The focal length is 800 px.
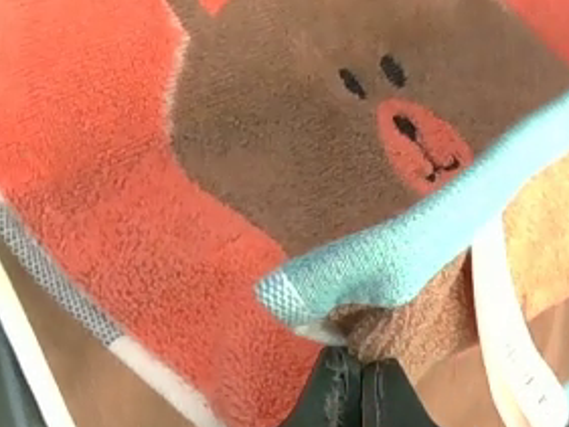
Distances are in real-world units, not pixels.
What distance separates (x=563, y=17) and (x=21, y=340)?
0.709 feet

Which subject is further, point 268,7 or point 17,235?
point 268,7

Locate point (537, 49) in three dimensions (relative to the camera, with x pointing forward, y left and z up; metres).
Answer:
(0.282, -0.091, 0.059)

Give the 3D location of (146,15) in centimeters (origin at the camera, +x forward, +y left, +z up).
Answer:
(22.2, 3.6, 5.2)

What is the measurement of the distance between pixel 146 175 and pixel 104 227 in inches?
0.80

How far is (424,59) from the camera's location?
0.886 feet

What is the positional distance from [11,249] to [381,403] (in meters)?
0.131

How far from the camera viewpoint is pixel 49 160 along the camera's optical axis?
208 millimetres

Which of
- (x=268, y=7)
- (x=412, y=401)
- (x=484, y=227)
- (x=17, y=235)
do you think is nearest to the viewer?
(x=412, y=401)

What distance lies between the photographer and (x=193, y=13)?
0.230 meters

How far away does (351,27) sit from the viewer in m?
0.259

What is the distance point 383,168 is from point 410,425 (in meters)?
0.146

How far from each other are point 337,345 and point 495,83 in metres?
0.162

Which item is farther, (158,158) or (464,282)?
(158,158)

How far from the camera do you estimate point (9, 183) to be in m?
0.204

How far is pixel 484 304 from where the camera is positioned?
147 mm

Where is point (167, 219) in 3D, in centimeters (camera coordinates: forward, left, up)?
(20.8, 2.9, -0.2)

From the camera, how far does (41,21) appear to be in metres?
0.206

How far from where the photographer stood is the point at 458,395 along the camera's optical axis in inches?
11.52

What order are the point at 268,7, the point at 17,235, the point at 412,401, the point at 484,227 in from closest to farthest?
the point at 412,401 < the point at 484,227 < the point at 17,235 < the point at 268,7

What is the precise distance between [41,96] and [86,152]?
0.017 m

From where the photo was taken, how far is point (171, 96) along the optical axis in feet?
0.744

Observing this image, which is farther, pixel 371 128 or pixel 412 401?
pixel 371 128
